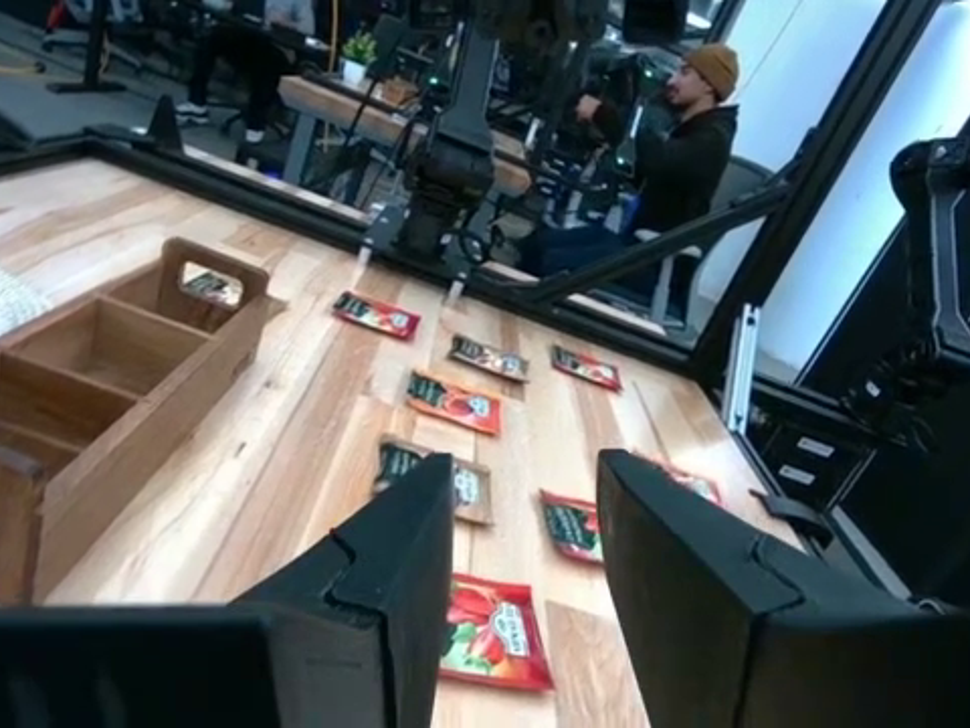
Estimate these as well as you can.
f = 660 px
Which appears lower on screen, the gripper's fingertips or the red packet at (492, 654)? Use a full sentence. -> In the photo, the red packet at (492, 654) appears lower than the gripper's fingertips.
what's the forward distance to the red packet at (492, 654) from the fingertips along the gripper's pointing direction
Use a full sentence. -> The red packet at (492, 654) lies ahead of the gripper tips, along the gripper axis, by 14.2 centimetres.
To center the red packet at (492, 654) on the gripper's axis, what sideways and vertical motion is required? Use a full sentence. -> The horizontal and vertical correction to target the red packet at (492, 654) is 0.1 centimetres left and 17.0 centimetres down.
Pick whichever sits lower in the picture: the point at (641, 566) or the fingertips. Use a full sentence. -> In the picture, the point at (641, 566) appears lower than the fingertips.
